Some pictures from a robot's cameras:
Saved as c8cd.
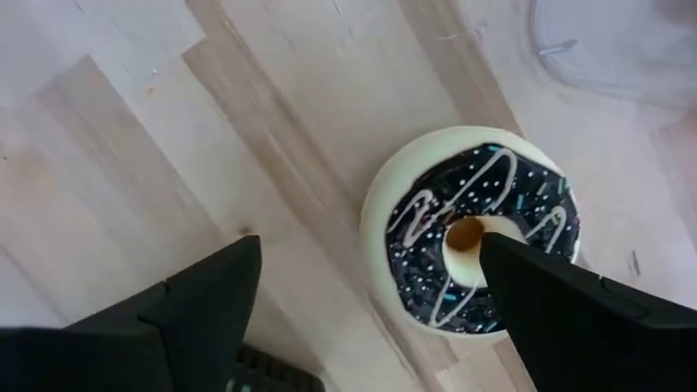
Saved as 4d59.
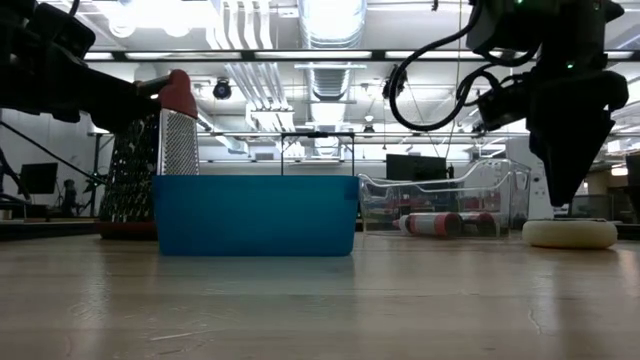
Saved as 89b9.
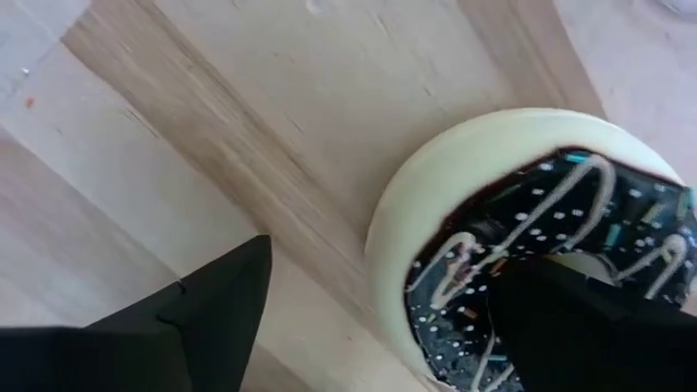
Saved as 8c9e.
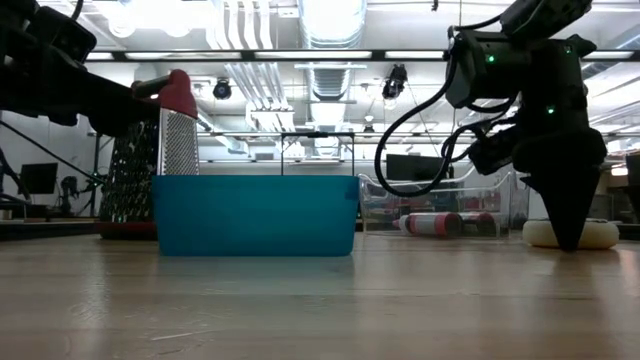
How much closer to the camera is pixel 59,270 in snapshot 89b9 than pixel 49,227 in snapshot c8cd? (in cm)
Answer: 4.3 cm.
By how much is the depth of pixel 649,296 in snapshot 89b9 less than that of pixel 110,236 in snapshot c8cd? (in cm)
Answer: 7.4 cm.
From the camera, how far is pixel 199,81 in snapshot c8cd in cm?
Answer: Around 14.1 cm.
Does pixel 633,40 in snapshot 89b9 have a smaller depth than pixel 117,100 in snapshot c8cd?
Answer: Yep.
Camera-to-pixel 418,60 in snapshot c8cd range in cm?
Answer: Around 13.8 cm.
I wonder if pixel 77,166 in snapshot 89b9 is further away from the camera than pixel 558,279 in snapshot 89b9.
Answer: Yep.
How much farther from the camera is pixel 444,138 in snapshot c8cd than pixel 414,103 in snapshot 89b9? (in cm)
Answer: 3.1 cm.
